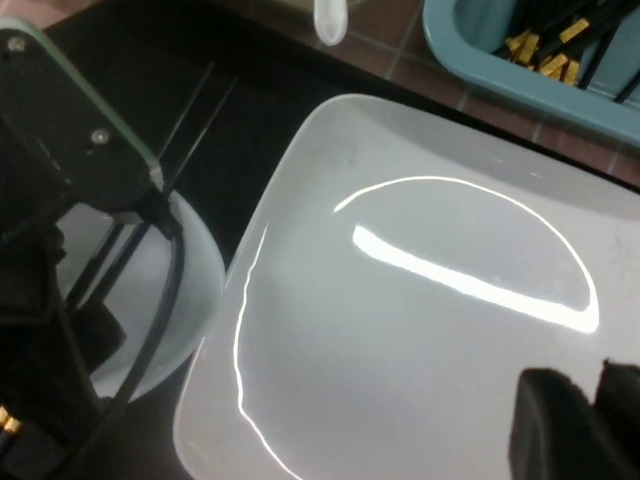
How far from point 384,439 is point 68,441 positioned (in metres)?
0.173

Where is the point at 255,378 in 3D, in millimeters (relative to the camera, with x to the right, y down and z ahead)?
(-36, 77, 375)

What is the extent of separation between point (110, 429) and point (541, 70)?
317 millimetres

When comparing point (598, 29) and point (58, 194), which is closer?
point (58, 194)

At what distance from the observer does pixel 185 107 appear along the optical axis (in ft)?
1.327

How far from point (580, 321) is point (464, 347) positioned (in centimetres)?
6.6

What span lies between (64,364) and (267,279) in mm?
148

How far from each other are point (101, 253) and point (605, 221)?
0.287 meters

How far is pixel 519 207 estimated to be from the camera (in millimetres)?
384

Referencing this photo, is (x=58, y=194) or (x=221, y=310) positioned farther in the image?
(x=221, y=310)

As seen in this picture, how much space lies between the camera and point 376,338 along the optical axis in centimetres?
37.7

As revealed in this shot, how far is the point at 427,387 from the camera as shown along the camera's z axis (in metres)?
0.372

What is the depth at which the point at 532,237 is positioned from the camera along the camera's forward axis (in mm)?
381

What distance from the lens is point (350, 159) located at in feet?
1.279

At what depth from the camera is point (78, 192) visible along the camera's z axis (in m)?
0.218

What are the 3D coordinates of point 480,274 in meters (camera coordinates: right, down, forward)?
(0.091, 0.020, 0.380)

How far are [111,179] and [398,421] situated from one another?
22.1 centimetres

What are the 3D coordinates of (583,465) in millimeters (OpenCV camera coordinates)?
(32, 27, 80)

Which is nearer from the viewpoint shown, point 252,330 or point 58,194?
point 58,194

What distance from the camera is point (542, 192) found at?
38.1cm

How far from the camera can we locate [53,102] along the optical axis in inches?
8.66
